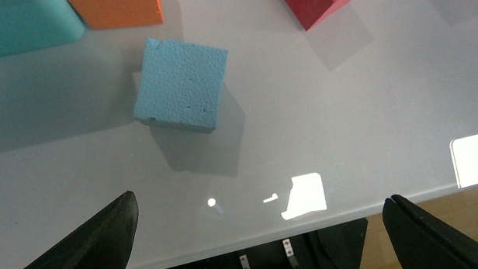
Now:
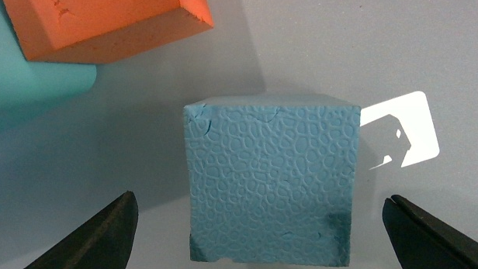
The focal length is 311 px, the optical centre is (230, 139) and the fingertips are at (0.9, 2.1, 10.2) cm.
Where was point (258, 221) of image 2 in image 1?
[173, 99]
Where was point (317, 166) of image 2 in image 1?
[206, 74]
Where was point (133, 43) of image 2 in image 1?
[118, 13]
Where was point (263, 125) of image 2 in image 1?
[183, 51]
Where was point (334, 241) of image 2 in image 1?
[210, 113]
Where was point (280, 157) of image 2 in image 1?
[189, 67]
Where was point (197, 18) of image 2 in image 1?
[158, 8]
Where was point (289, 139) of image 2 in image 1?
[194, 59]
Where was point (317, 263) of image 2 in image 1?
[200, 126]
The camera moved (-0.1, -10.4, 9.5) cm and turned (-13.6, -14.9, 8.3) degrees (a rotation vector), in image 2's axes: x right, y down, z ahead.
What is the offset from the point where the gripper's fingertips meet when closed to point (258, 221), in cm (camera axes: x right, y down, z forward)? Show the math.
Match in image 1: (173, 99)
Lens distortion: small
Without the rotation = (173, 99) rotated by (13.6, 14.9, -8.3) degrees = (243, 25)
Shift in y = 25 - 221 = -196 px
Pixels from centre = 25 - 139 = -114 px
Depth = (focal length * move down - pixels from centre * move ahead) / shift = (311 * (-10.4) - (-114) * 9.5) / (-196) = (-3234.4 - (-1083)) / (-196) = -2151.4 / (-196) = 11.0 cm
Right of the camera = (x - centre x) * depth / focal length = (258 - 230) * 11.0 / 311 = 1.0 cm
Down from the camera = (y - centre y) * depth / focal length = (221 - 139) * 11.0 / 311 = 2.9 cm
Offset = (right, down, depth) - fingertips = (1.0, 2.9, 11.0) - (0.9, 2.1, 10.2) = (0.1, 0.8, 0.8) cm
Would the fingertips close on that exact spot? maybe
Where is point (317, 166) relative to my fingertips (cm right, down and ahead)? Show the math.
Match in image 1: (206, 74)
Lens distortion: small
Without the rotation = (206, 74) rotated by (13.6, 14.9, -8.3) degrees = (273, -11)
Shift in y = -11 - 166 = -177 px
Pixels from centre = -11 - 139 = -150 px
Depth = (focal length * move down - pixels from centre * move ahead) / shift = (311 * (-10.4) - (-150) * 9.5) / (-177) = (-3234.4 - (-1425)) / (-177) = -1809.4 / (-177) = 10.2 cm
Right of the camera = (x - centre x) * depth / focal length = (317 - 230) * 10.2 / 311 = 2.9 cm
Down from the camera = (y - centre y) * depth / focal length = (166 - 139) * 10.2 / 311 = 0.9 cm
Offset = (right, down, depth) - fingertips = (2.9, 0.9, 10.2) - (0.9, 2.1, 10.2) = (2.0, -1.2, 0.0) cm
Would the fingertips close on that exact spot? maybe
